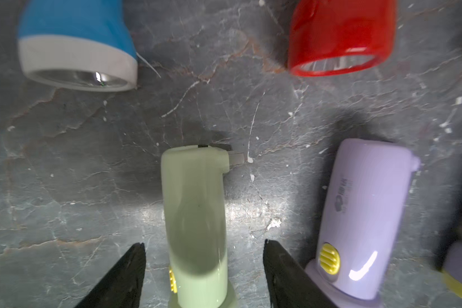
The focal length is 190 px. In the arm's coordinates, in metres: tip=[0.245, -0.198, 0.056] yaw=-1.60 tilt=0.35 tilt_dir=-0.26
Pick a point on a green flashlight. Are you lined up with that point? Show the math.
Green flashlight: pixel (195, 209)
Where the gripper would land: (204, 248)
Offset right in the picture ≈ -0.005 m
Offset up in the picture ≈ 0.019 m
Picture right, in the arm's axes = (cos(yaw), sin(yaw)) = (cos(-1.60), sin(-1.60)) = (-0.029, -1.000)
Picture up, in the arm's axes = (-sin(yaw), cos(yaw)) = (1.000, -0.029)
Move = offset right · picture right + offset up · picture up = -0.005 · (-0.029, -1.000) + 0.019 · (1.000, -0.029) = (0.019, 0.004) m
Goal = tip + move = (0.245, -0.198) + (0.019, 0.004) = (0.264, -0.194) m
Distance to move = √(0.019² + 0.004²) = 0.019 m
Lined up (within 0.02 m)? 0.019 < 0.02, so yes
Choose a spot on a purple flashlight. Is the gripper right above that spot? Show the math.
Purple flashlight: pixel (366, 221)
Where the gripper would land: (204, 248)
Offset right in the picture ≈ 0.092 m
Offset up in the picture ≈ 0.010 m
Picture right, in the arm's axes = (cos(yaw), sin(yaw)) = (cos(-1.60), sin(-1.60)) = (-0.029, -1.000)
Picture up, in the arm's axes = (-sin(yaw), cos(yaw)) = (1.000, -0.029)
Move = offset right · picture right + offset up · picture up = 0.092 · (-0.029, -1.000) + 0.010 · (1.000, -0.029) = (0.007, -0.092) m
Goal = tip + move = (0.245, -0.198) + (0.007, -0.092) = (0.252, -0.290) m
Distance to move = √(0.007² + (-0.092)²) = 0.092 m
Lined up (within 0.02 m)? 0.092 ≥ 0.02, so no
